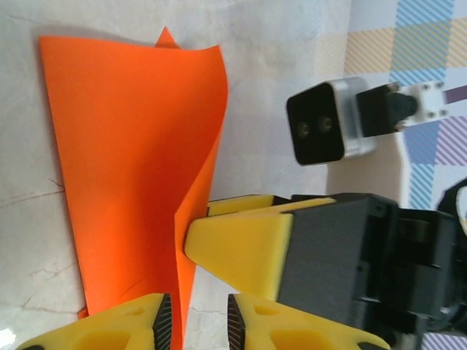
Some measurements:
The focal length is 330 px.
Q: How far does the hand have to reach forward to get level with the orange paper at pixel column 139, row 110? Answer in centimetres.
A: 6.5 cm
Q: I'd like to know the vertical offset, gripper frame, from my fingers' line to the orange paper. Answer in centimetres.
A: 4.2 cm up
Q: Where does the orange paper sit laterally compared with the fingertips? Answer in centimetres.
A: 2.4 cm left
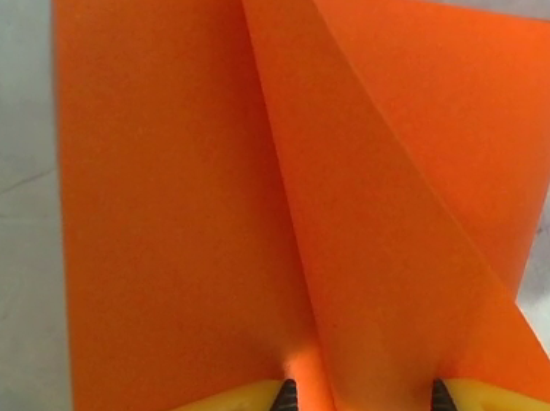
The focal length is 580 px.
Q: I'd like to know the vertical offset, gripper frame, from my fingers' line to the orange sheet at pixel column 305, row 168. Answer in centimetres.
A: 4.3 cm up
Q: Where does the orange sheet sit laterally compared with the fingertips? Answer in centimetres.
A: 0.7 cm left
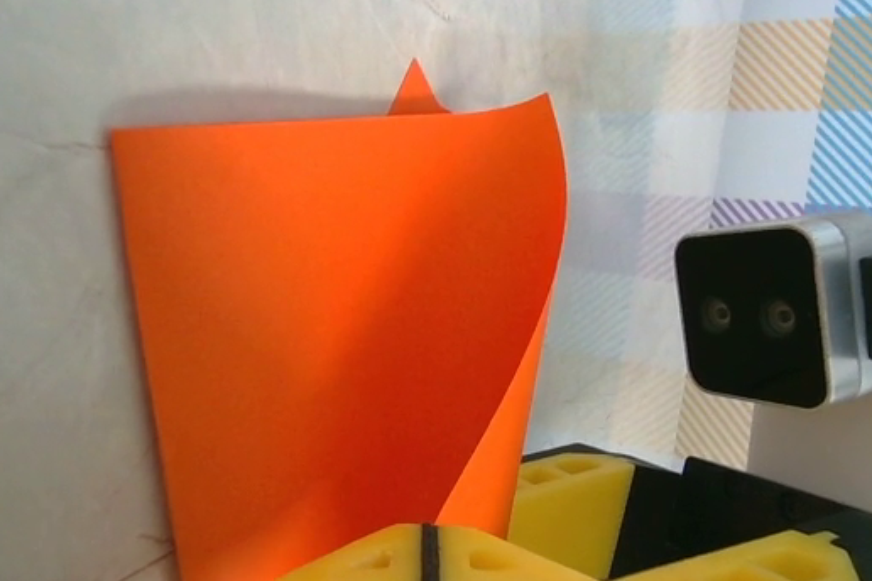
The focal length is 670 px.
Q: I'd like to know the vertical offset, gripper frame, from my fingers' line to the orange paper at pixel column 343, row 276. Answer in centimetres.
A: 3.2 cm up
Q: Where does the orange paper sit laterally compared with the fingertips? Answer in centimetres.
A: 1.3 cm left
